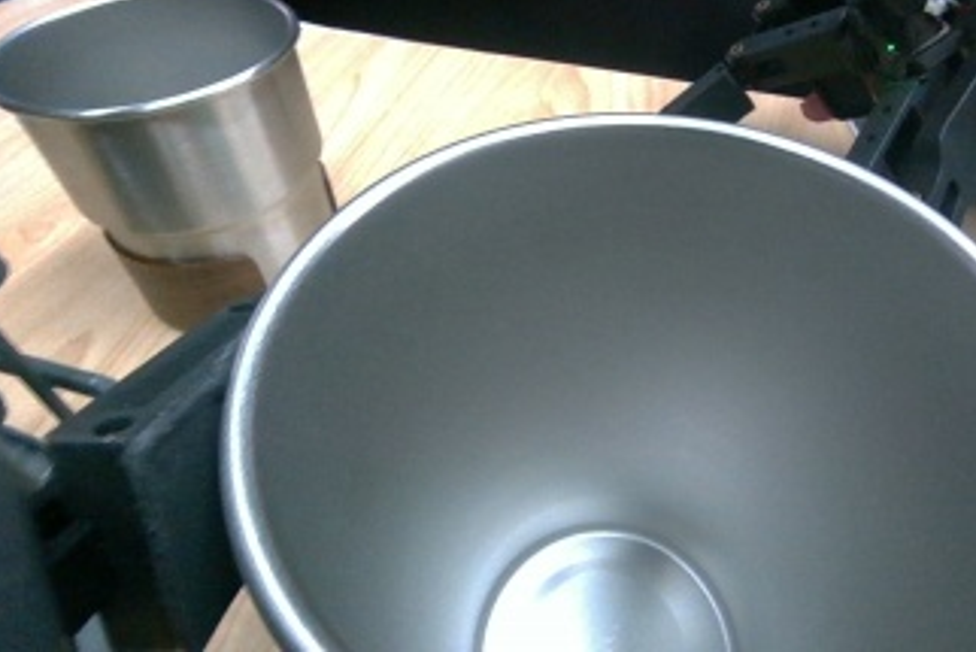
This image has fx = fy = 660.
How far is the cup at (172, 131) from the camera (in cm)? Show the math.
True span ≈ 7.5 cm
Edge pixels: (79, 205), (298, 32)
Apparent span = sqrt((298 - 79)^2 + (205 - 32)^2) = 279 px
Distance = focal length * true span / apparent span = 660 * 7.5 / 279 = 17.7 cm
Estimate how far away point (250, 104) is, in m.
0.170
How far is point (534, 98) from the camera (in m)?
0.323
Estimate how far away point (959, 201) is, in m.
0.184
